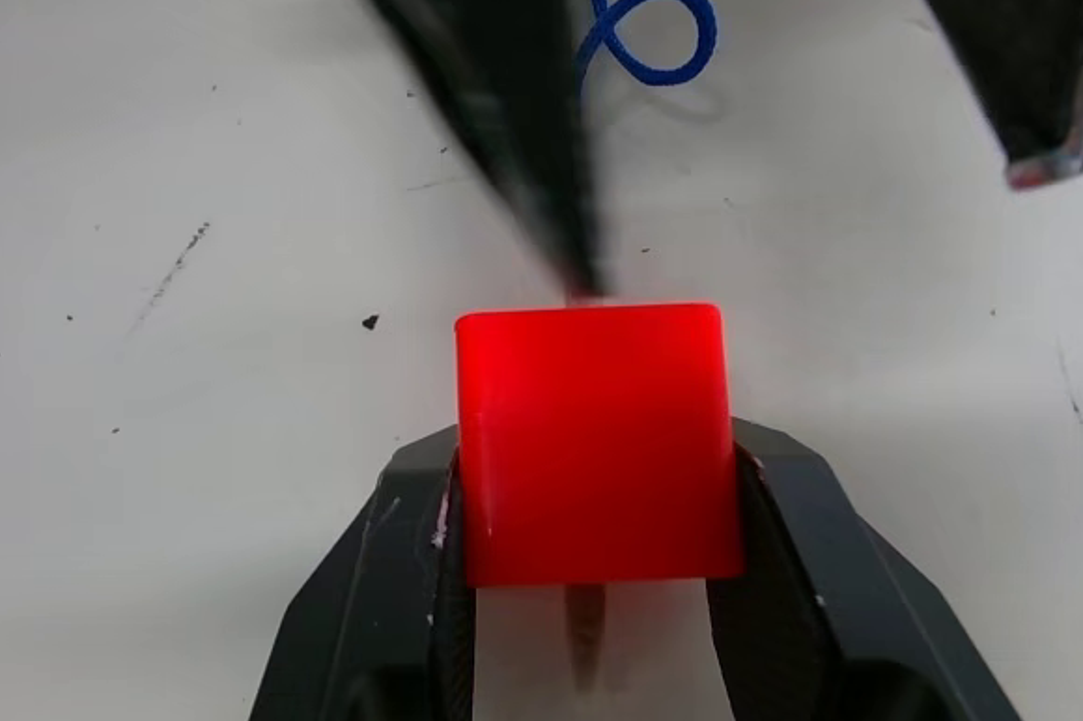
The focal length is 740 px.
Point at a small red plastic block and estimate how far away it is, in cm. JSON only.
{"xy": [596, 454], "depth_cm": 7.7}
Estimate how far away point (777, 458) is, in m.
0.075
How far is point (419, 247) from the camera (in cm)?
11.2
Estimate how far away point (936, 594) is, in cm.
6.4
